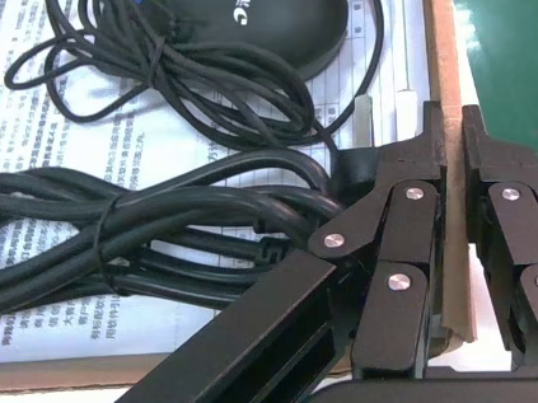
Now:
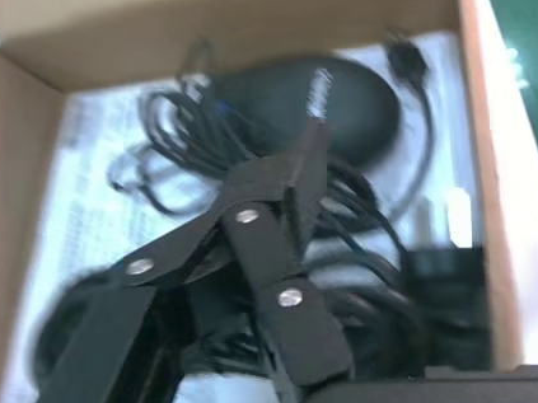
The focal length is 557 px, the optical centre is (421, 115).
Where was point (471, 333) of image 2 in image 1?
hidden
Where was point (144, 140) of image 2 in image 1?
[51, 38]
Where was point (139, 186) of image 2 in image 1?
[44, 90]
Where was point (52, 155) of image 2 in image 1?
out of view
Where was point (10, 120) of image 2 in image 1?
out of view
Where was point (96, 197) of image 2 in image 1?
out of view
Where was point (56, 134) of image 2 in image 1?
out of view
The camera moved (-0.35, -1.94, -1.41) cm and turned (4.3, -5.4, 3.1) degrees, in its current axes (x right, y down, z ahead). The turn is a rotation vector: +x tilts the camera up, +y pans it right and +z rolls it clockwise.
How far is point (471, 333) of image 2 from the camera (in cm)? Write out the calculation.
Match in image 1: hidden, so can't triangulate
Depth by eye ≈ 21.1 cm
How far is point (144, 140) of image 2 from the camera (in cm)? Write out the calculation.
Match in image 1: (51, 38)
Lens distortion: small
Corrected for the turn = (51, 38) rotated by (-4.3, 5.4, -3.1) degrees = (122, 101)
Shift in y = 101 - 140 = -39 px
Pixels from centre = 101 - 115 = -14 px
Depth = (focal length × move down - pixels from centre × move ahead) / shift = (557 × (-1.94) - (-14) × (-1.41)) / (-39) = (-1080.58 - 19.74) / (-39) = -1100.32 / (-39) = 28.2 cm
